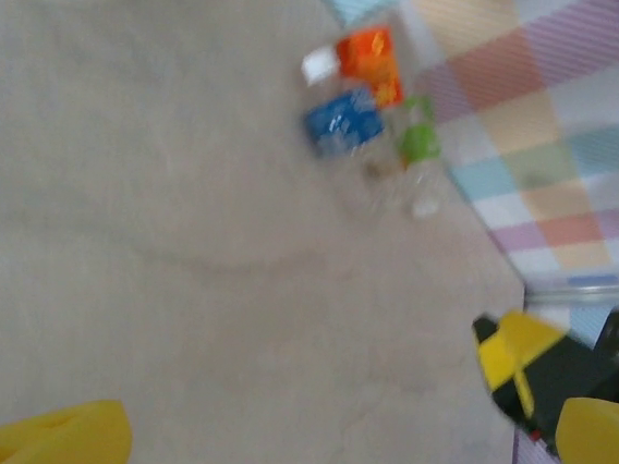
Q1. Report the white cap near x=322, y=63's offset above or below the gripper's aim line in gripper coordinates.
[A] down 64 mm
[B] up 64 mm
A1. B

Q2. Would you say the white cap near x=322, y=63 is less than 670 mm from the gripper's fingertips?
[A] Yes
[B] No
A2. A

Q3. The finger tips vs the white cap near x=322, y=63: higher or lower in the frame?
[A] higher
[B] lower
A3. B

